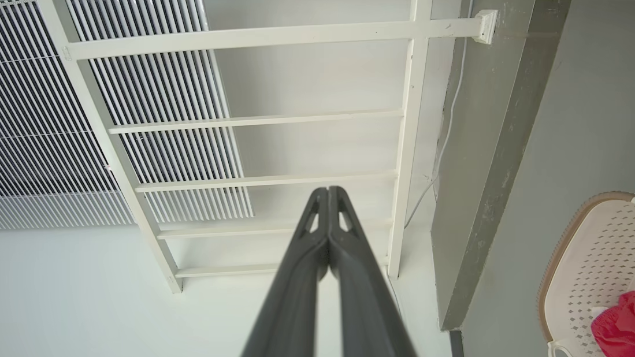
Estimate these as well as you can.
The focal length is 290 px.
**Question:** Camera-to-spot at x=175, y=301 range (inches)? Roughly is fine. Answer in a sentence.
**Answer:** Measured from the camera, the spot at x=175, y=301 is 43 in away.

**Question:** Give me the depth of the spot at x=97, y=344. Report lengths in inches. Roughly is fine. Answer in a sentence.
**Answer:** Along the camera's viewing axis, the spot at x=97, y=344 is 41 in out.

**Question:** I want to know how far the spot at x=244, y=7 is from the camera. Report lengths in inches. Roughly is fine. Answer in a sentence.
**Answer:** Measured from the camera, the spot at x=244, y=7 is 33 in away.

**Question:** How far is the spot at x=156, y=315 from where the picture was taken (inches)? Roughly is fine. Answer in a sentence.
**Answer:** The range from the camera to the spot at x=156, y=315 is 42 in.

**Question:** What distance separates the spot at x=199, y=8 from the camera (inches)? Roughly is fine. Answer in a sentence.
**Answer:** The distance from the camera to the spot at x=199, y=8 is 31 in.

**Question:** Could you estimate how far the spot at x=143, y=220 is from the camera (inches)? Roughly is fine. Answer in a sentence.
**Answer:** The distance between the lens and the spot at x=143, y=220 is 36 in.

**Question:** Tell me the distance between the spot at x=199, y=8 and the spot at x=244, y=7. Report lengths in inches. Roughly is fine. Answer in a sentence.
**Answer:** The estimated distance from the spot at x=244, y=7 to the spot at x=199, y=8 is 5 in.

